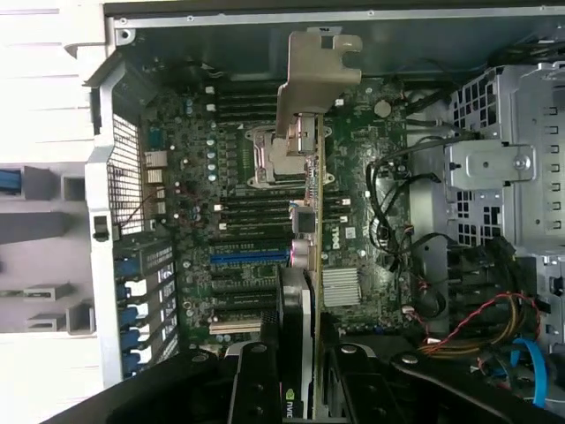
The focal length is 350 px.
the silver bracket located at [479, 163] size along longest axis: 0.088 m
the silver bracket located at [479, 163] width, estimated: 0.048 m
the silver bracket located at [479, 163] camera range: 0.339 m
